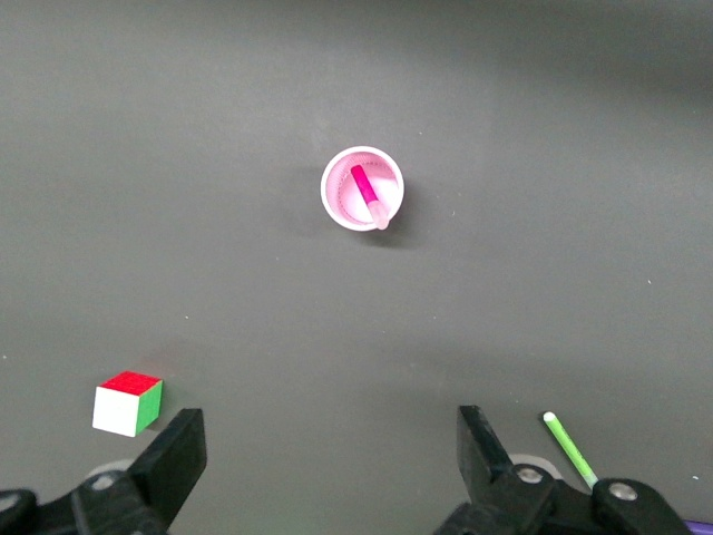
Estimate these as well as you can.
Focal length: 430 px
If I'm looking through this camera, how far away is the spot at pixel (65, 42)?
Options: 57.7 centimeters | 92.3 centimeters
57.7 centimeters
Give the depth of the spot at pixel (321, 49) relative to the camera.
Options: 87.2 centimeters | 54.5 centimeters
54.5 centimeters
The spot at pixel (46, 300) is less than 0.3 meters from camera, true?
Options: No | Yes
No
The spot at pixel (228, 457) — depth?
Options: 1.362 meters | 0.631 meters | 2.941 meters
0.631 meters
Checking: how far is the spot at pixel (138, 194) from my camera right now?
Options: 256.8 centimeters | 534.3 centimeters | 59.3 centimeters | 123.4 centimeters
59.3 centimeters
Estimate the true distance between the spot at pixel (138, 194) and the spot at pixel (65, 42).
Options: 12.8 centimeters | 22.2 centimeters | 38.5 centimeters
22.2 centimeters
